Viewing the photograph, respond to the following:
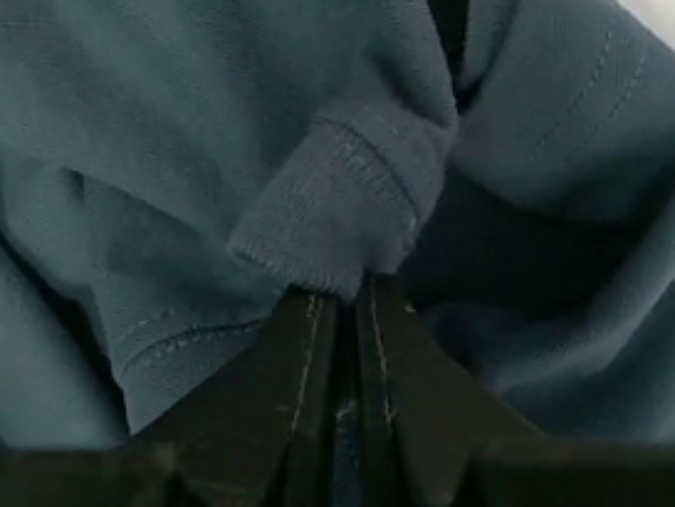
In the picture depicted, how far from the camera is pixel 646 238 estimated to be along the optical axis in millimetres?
166

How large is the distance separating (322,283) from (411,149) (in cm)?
2.4

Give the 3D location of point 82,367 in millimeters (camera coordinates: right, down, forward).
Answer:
(-48, 21, 186)

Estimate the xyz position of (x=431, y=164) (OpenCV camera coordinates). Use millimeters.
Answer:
(14, -13, 145)

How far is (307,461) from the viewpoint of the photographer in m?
0.091

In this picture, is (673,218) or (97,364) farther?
(97,364)

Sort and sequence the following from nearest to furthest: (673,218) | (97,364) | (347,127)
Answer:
1. (347,127)
2. (673,218)
3. (97,364)

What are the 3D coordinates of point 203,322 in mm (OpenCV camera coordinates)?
(-22, 11, 166)

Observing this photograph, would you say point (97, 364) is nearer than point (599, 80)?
No

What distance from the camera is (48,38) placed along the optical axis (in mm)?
160

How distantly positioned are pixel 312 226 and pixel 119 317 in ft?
0.167

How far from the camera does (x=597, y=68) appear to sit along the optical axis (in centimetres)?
15.5

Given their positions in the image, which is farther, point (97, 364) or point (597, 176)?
point (97, 364)

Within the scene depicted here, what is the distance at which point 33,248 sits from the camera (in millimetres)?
179

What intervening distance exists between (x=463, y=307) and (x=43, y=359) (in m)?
0.078

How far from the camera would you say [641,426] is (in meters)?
0.180

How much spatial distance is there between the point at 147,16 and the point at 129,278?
0.148 ft

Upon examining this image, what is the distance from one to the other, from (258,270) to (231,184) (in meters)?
0.015

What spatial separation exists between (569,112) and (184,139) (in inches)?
2.48

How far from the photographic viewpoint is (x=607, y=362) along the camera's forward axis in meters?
0.177

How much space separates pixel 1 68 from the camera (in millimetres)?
159

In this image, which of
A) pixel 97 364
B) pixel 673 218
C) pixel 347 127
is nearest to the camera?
pixel 347 127

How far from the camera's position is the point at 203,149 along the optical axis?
0.158 m
